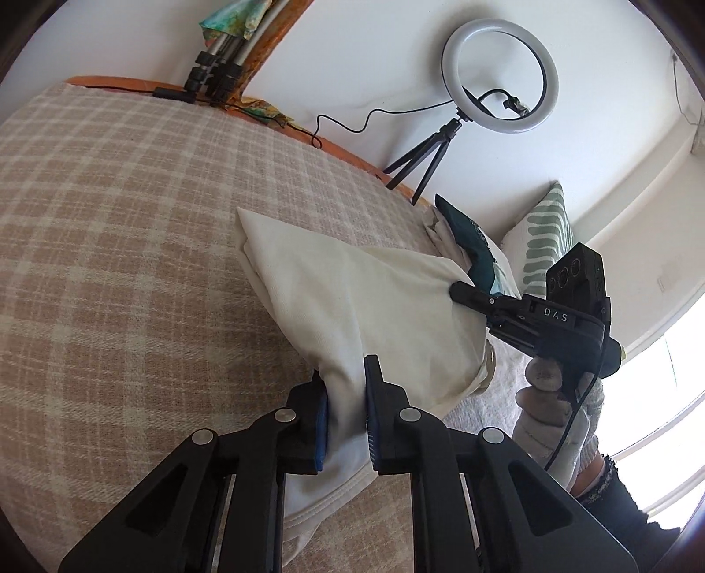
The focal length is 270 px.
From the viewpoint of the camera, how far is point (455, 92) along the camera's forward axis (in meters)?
0.370

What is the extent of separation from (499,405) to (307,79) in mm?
582

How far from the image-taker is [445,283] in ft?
0.758

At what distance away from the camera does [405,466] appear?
63mm

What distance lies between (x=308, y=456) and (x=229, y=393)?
0.277ft

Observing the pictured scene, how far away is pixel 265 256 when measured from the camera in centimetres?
11.4

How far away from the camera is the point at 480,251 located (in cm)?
39.8

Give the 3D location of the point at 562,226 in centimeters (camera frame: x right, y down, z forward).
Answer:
(79.2, -24.0, 74.6)

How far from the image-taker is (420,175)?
0.601 meters

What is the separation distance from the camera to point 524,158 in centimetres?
60.1

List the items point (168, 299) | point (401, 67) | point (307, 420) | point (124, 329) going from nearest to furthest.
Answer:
1. point (307, 420)
2. point (124, 329)
3. point (168, 299)
4. point (401, 67)

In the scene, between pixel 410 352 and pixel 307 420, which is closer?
pixel 307 420

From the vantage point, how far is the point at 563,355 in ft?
0.553

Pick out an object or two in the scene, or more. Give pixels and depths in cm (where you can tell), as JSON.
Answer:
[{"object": "folded tripod", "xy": [216, 75]}, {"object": "leaf-patterned cushion", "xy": [544, 238], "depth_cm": 74.4}, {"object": "cream garment", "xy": [353, 300]}, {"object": "dark green garment", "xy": [472, 251], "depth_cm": 39.0}, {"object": "checked blanket", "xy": [132, 273], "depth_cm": 12.4}, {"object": "ring light", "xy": [500, 82]}]

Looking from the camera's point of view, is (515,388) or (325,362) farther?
(515,388)

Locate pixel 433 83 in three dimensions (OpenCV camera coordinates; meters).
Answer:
(0.167, -0.404, 0.390)

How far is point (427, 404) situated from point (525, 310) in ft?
0.354

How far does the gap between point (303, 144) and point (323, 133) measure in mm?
110
